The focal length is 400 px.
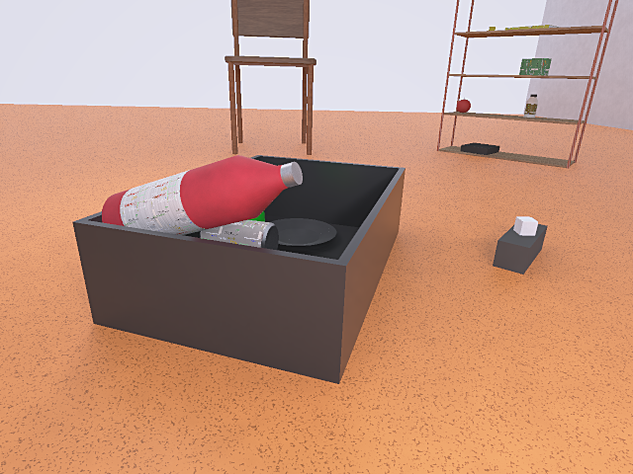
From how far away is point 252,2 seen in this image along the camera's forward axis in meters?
2.15

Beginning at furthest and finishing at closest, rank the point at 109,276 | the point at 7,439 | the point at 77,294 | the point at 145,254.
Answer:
the point at 77,294
the point at 109,276
the point at 145,254
the point at 7,439

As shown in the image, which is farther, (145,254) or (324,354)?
(145,254)

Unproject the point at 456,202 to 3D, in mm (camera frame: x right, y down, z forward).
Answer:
(461, -112, 1325)

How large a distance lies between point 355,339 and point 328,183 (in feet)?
1.77

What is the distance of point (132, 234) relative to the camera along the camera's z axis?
0.54 metres

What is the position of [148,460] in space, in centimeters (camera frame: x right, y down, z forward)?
(-17.1, 22.9, 41.1)

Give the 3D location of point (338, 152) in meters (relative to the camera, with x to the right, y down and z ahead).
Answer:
(0.121, -0.459, 2.181)

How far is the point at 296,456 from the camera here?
42.0cm

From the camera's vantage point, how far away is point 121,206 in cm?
58.7

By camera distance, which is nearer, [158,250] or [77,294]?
[158,250]

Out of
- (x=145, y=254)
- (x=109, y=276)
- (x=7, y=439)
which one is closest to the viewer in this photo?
(x=7, y=439)

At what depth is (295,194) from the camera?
1095 mm

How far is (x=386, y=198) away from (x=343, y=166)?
0.33 meters

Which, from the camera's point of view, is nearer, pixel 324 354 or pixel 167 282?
pixel 324 354

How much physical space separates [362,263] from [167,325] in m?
0.29

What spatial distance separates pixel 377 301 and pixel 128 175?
4.086 ft

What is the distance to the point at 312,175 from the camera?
41.77 inches

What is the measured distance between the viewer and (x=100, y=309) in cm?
61.6

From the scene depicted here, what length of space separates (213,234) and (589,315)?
0.66 m

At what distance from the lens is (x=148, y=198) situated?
1.852 ft

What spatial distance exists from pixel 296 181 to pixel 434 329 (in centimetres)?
33.4

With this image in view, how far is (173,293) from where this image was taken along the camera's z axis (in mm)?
557
